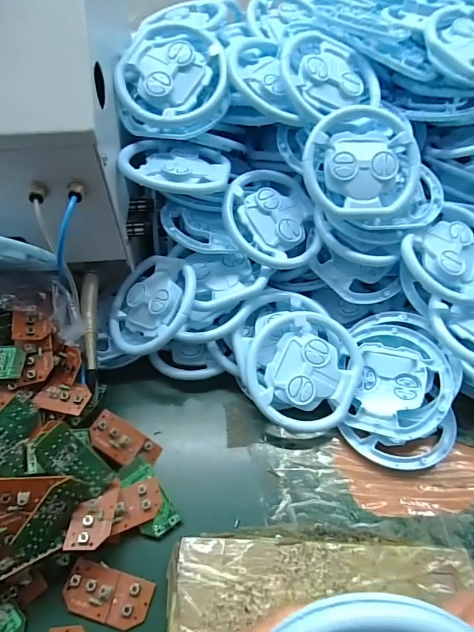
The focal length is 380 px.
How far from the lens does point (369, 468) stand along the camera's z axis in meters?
0.33

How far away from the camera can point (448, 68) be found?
14.31 inches

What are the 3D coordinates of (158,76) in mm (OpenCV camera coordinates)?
(-71, -218, 349)

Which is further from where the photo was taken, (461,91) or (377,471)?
(461,91)

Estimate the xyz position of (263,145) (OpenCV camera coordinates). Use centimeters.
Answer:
(3.0, -19.4, 43.6)

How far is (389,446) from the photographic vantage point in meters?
0.33

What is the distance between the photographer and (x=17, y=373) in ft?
1.02

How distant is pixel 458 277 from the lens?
0.35 meters

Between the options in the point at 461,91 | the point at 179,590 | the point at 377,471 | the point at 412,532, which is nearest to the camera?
the point at 179,590

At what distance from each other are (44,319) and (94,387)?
74mm

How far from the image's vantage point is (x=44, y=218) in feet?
0.98

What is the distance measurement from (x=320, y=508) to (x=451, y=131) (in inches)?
16.33

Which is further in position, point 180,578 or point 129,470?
point 129,470

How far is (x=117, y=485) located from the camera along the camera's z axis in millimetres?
302

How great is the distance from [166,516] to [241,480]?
0.213 ft

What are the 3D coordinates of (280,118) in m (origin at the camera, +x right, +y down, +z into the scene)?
(0.040, -0.182, 0.352)

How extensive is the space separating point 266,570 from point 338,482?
9.4 cm

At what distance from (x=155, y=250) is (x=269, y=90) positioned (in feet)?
0.64

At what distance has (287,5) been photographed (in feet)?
1.35

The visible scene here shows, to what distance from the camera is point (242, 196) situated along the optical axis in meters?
0.37

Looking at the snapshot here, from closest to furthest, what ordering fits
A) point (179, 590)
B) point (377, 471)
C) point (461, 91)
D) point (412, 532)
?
point (179, 590) → point (412, 532) → point (377, 471) → point (461, 91)

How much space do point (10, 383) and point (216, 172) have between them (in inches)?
10.01

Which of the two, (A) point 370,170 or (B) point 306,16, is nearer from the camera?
(A) point 370,170
